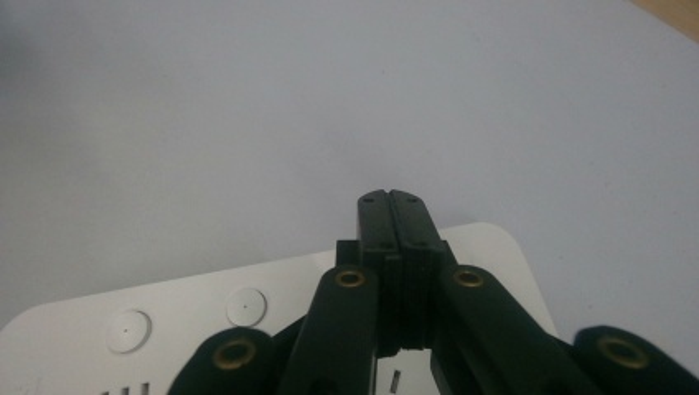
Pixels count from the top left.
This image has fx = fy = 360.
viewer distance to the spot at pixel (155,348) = 12.8 cm
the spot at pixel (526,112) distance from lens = 22.9 cm
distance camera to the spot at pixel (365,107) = 22.4 cm
